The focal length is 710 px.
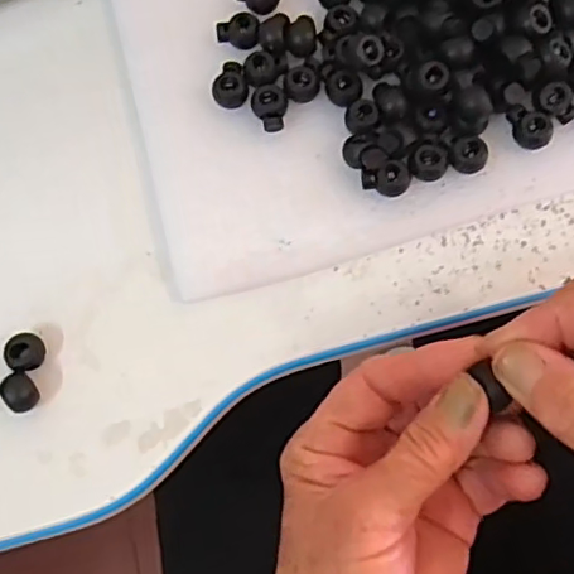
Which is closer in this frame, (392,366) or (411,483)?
(411,483)

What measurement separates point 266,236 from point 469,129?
0.352 ft

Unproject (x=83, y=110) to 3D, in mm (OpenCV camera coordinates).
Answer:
(-105, -92, 366)

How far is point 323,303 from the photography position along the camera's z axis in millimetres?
330

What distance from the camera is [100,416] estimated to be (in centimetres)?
32.0

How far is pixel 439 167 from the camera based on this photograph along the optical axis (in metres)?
0.32

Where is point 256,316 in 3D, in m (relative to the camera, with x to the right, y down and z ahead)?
(-0.014, 0.013, 0.329)

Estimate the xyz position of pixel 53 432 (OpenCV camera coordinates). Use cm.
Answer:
(-10.4, 6.5, 31.9)

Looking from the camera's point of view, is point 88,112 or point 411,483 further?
point 88,112

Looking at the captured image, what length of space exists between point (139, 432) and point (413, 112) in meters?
0.19

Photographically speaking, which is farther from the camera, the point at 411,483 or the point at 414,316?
the point at 414,316

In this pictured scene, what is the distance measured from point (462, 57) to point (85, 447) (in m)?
0.25

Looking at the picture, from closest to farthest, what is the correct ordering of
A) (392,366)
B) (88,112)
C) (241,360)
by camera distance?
(392,366)
(241,360)
(88,112)

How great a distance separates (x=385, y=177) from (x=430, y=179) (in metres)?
0.02

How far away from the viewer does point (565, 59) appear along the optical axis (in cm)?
32.3

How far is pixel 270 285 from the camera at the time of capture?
330 millimetres

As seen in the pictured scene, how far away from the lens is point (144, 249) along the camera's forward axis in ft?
1.11

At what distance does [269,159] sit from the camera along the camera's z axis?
34.0 centimetres

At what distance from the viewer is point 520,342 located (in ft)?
0.79

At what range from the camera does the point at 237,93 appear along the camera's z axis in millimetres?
340

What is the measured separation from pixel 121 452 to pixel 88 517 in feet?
0.10

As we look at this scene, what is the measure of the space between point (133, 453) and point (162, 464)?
0.046 feet

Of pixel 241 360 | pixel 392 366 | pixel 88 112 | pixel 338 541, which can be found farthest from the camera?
pixel 88 112
